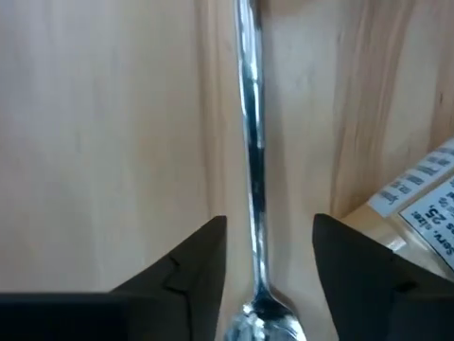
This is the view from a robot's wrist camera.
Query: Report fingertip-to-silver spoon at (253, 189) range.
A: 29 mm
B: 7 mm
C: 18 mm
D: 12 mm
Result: A
